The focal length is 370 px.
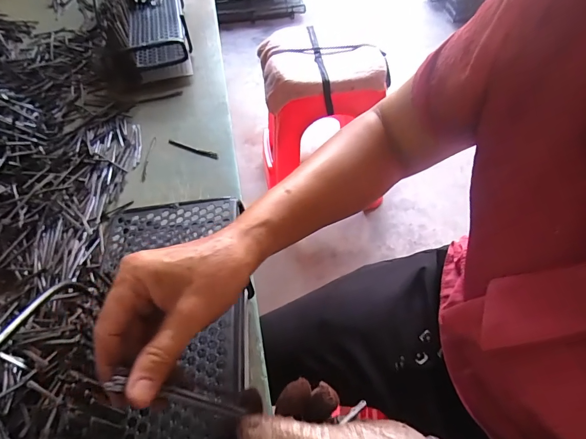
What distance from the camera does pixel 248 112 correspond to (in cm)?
170.0

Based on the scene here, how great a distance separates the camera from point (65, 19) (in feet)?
3.04

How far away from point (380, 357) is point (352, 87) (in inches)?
29.49

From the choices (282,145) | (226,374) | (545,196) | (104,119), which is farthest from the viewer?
(282,145)

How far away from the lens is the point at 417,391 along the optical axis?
0.40 metres

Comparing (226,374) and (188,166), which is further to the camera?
(188,166)

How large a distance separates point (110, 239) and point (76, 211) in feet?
0.53

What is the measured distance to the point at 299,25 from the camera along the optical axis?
229.4cm

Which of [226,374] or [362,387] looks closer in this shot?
[226,374]

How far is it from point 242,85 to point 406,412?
168.9cm

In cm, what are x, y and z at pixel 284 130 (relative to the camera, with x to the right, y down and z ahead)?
(-2.4, -25.0, 104.3)

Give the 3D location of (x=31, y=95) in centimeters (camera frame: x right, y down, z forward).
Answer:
(-47.2, -22.3, 67.5)

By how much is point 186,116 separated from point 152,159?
117 millimetres

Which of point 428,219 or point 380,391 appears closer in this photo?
point 380,391

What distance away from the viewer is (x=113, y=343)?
0.723 ft

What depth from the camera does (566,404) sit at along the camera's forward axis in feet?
0.77

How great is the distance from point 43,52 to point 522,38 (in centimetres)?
92.9

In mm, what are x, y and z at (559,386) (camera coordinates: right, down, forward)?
(170, 107, 239)

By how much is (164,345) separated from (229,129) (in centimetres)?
48.0

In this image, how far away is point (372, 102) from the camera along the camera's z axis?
1013 millimetres

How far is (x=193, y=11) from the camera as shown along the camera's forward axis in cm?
93.9

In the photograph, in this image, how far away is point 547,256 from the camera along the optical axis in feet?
0.80

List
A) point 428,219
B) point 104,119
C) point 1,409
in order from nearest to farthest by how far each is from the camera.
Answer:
point 1,409 → point 104,119 → point 428,219
